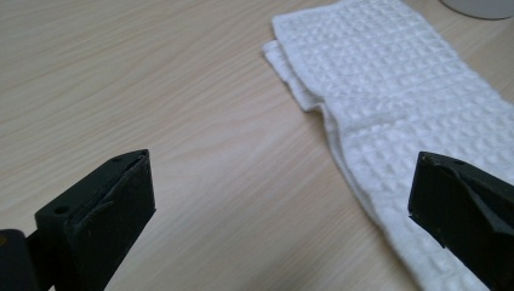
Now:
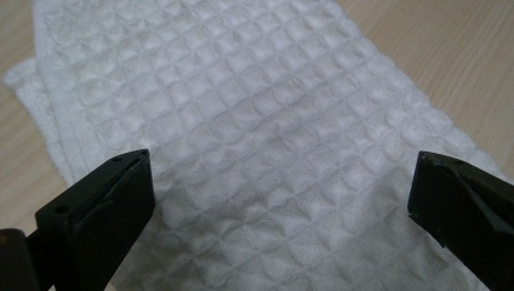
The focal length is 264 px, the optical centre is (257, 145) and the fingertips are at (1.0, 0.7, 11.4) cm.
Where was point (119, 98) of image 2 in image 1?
[324, 64]
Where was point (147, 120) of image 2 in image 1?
[341, 76]
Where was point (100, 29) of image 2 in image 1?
[310, 34]
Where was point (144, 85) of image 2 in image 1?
[337, 61]
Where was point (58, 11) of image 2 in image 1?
[287, 22]
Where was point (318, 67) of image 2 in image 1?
[434, 69]
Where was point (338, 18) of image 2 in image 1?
[447, 48]
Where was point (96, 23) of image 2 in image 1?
[307, 30]
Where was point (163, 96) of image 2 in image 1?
[347, 68]
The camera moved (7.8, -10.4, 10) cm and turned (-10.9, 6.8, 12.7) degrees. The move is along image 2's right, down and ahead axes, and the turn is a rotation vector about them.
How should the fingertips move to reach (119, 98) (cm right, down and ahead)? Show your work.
In image 1: (324, 64)
Lens distortion: small
With the camera's turn undone = (324, 64) rotated by (10.9, -6.8, -12.7) degrees = (270, -3)
Disparity in x = 270 − 119 = 151 px
Pixels from centre = 270 − 257 = 13 px
Depth = (focal length × move right − pixels from centre × move ahead) / disparity = (264 × 7.8 − 13 × 10) / 151 = (2059.2 − 130) / 151 = 1929.2 / 151 = 12.8 cm
Right of the camera = (x − centre x) × depth / focal length = (119 − 257) × 12.8 / 264 = -6.7 cm
Down from the camera = (y − centre y) × depth / focal length = (98 − 145) × 12.8 / 264 = -2.3 cm
From the fingertips = (right, down, depth) − fingertips = (-6.7, -2.3, 12.8) − (1.0, 0.7, 11.4) = (-7.7, -3.0, 1.4) cm
If I closed now, would that point be between the fingertips? no
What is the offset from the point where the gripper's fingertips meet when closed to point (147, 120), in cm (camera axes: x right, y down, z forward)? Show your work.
In image 1: (341, 76)
Lens distortion: small
With the camera's turn undone = (341, 76) rotated by (10.9, -6.8, -12.7) degrees = (289, 7)
Disparity in x = 289 − 147 = 142 px
Pixels from centre = 289 − 257 = 32 px
Depth = (focal length × move right − pixels from centre × move ahead) / disparity = (264 × 7.8 − 32 × 10) / 142 = (2059.2 − 320) / 142 = 1739.2 / 142 = 12.2 cm
Right of the camera = (x − centre x) × depth / focal length = (147 − 257) × 12.2 / 264 = -5.1 cm
Down from the camera = (y − centre y) × depth / focal length = (120 − 145) × 12.2 / 264 = -1.2 cm
From the fingertips = (right, down, depth) − fingertips = (-5.1, -1.2, 12.2) − (1.0, 0.7, 11.4) = (-6.1, -1.9, 0.8) cm
If I closed now, would that point be between the fingertips? no
